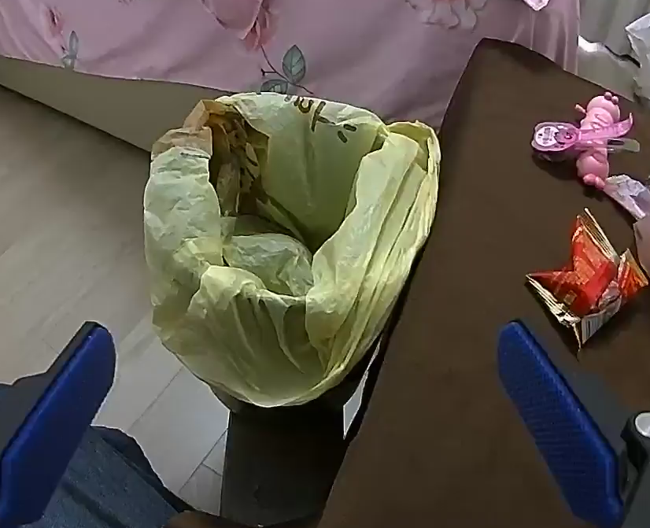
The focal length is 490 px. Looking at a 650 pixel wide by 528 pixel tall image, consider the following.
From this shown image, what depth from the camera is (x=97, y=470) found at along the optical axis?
29.0cm

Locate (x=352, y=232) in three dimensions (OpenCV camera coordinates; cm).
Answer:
(1.8, -2.0, 31.3)

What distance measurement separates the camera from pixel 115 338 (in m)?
0.819

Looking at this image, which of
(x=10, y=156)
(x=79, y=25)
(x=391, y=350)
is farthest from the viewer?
(x=10, y=156)

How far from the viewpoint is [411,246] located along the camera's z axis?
0.318 metres

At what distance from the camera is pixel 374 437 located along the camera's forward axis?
0.749 feet

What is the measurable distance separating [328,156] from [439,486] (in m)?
0.295

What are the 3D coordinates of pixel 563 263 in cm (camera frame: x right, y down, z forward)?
(17.0, 0.4, 31.6)

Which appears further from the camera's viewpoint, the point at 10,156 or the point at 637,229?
the point at 10,156

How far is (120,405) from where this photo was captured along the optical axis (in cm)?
74.4

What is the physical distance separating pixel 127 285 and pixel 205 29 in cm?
50.4

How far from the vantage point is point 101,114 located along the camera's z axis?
3.490 feet

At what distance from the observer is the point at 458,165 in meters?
0.366

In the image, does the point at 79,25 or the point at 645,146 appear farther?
the point at 79,25

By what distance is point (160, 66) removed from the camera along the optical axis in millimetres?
849

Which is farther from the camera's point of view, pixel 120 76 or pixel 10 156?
pixel 10 156

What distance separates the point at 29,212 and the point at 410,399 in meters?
1.051

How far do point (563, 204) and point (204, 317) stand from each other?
0.286 meters

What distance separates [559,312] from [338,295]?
5.48 inches

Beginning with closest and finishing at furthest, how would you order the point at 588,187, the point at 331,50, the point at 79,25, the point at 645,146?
the point at 588,187
the point at 645,146
the point at 331,50
the point at 79,25

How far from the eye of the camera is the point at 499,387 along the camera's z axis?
0.250 metres

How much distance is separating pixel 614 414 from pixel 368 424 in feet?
0.540

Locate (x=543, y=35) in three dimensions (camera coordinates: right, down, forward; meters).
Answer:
(0.290, -0.286, 0.533)
